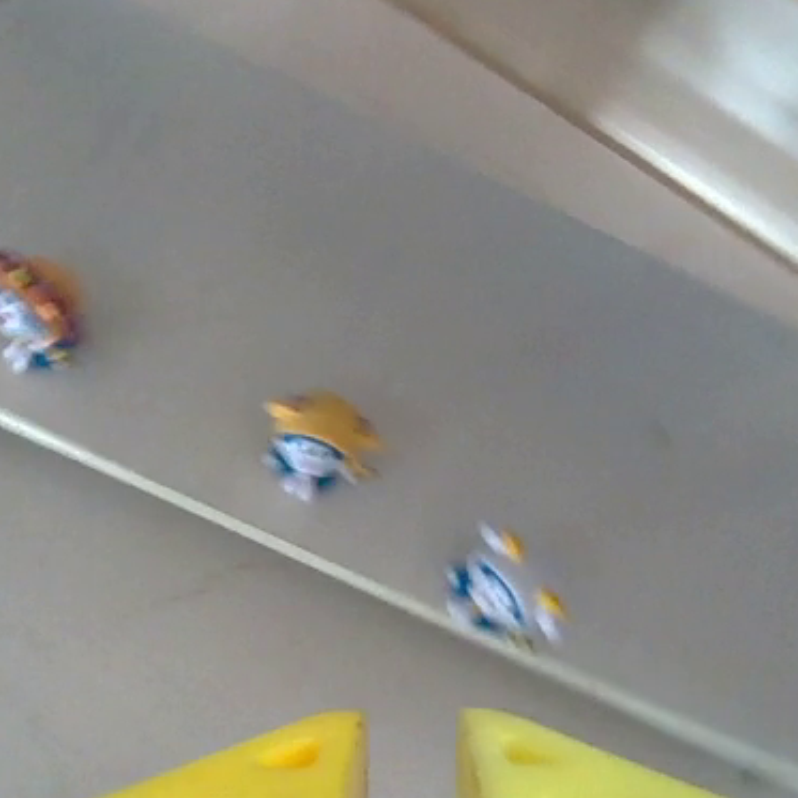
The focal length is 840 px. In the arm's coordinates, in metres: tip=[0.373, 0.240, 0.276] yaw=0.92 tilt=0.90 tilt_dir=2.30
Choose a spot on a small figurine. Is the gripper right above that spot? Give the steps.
Small figurine: pixel (321, 435)
Spot straight below the gripper: (258, 793)
Offset right in the picture ≈ 0.008 m
Offset up in the picture ≈ 0.109 m
Picture right, in the arm's axes = (cos(yaw), sin(yaw)) = (cos(0.92), sin(0.92)) = (0.606, 0.796)
Picture up, in the arm's axes = (-sin(yaw), cos(yaw)) = (-0.796, 0.606)
Move = offset right * picture right + offset up * picture up = 0.008 * (0.606, 0.796) + 0.109 * (-0.796, 0.606) = (-0.082, 0.072) m
New position = tip + move = (0.373, 0.240) + (-0.082, 0.072) = (0.291, 0.312) m
Length of the move = sqrt((-0.082)^2 + 0.072^2) = 0.109 m
Lined up (within 0.02 m)? 0.109 >= 0.02, so no
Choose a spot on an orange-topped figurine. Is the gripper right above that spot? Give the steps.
Orange-topped figurine: pixel (31, 307)
Spot straight below the gripper: (258, 793)
Offset right in the picture ≈ -0.089 m
Offset up in the picture ≈ 0.145 m
Picture right, in the arm's axes = (cos(yaw), sin(yaw)) = (cos(0.92), sin(0.92)) = (0.606, 0.796)
Picture up, in the arm's axes = (-sin(yaw), cos(yaw)) = (-0.796, 0.606)
Move = offset right * picture right + offset up * picture up = -0.089 * (0.606, 0.796) + 0.145 * (-0.796, 0.606) = (-0.169, 0.017) m
New position = tip + move = (0.373, 0.240) + (-0.169, 0.017) = (0.204, 0.257) m
Length of the move = sqrt((-0.169)^2 + 0.017^2) = 0.170 m
Lined up (within 0.02 m)? 0.170 >= 0.02, so no
